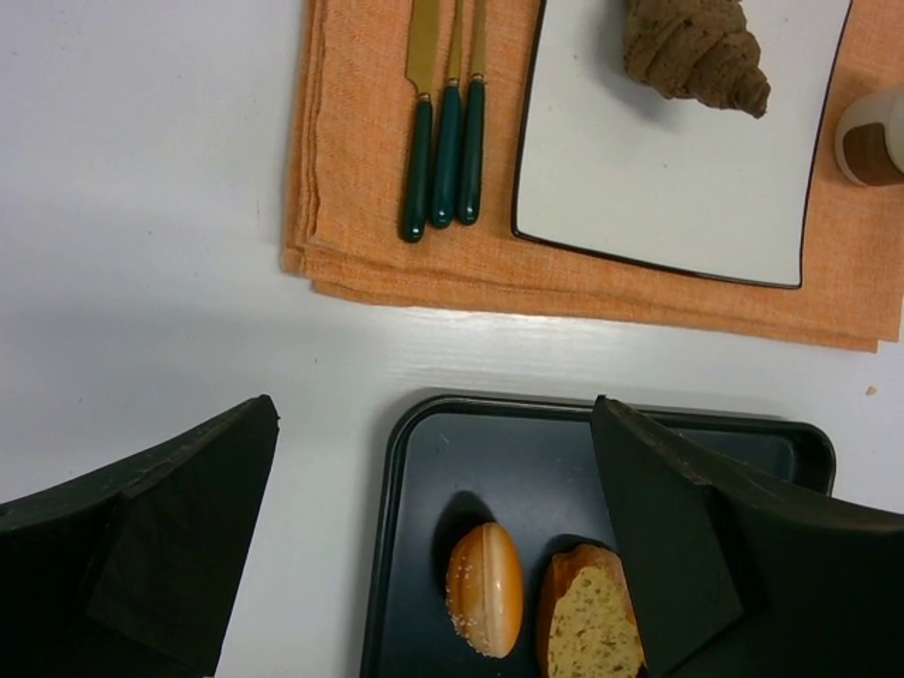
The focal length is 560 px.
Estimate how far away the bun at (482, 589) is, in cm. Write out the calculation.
Physical span ≈ 4.7 cm
Endpoints: (447, 589), (523, 589)
Span in pixels = 523 - 447 = 76 px
Depth = focal length × physical span / span in pixels = 560 × 4.7 / 76 = 34.6 cm
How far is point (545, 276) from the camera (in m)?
0.341
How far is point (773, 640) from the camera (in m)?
0.068
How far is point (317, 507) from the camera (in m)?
0.345
